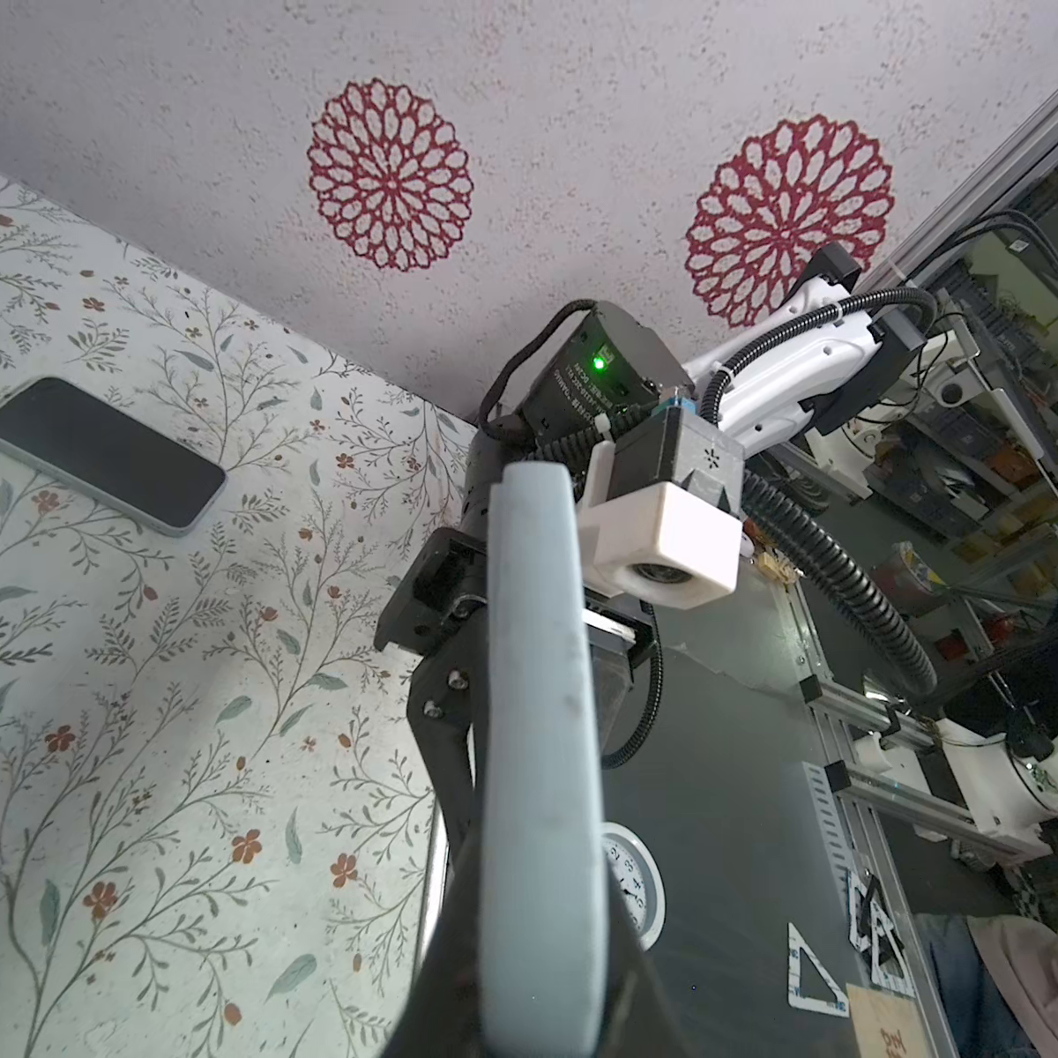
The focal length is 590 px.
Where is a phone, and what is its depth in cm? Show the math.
Pixel: (55, 428)
Opposite edges: (83, 491), (123, 412)
Size in the image = sqrt((123 - 83)**2 + (491 - 412)**2) = 89 px
True size ~ 6.9 cm
Depth = focal length * true size / size in the image = 590 * 6.9 / 89 = 45.7 cm
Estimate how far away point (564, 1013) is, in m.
0.054
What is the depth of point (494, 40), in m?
0.530
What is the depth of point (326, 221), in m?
0.640
